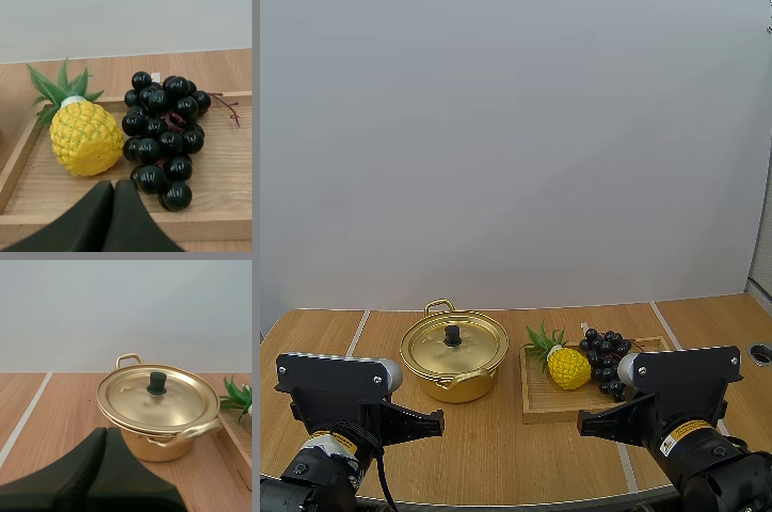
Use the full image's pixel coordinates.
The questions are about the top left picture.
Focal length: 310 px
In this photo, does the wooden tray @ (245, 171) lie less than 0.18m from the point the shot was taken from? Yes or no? No
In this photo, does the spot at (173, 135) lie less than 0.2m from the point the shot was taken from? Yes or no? No
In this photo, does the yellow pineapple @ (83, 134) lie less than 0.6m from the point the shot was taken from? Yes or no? Yes
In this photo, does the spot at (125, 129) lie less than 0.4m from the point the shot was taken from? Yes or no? Yes
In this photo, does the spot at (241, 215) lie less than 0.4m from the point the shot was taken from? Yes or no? Yes
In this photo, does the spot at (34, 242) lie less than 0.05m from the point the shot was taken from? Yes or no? No
